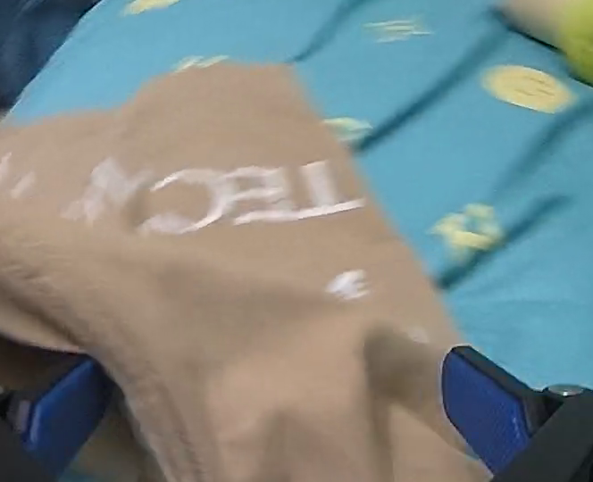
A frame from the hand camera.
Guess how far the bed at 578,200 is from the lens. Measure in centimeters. 37 cm
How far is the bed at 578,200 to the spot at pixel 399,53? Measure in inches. 10 in
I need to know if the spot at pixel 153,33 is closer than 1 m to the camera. Yes
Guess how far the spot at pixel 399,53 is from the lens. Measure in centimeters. 56 cm
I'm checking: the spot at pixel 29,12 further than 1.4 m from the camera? No
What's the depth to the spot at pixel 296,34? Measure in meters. 0.60 m
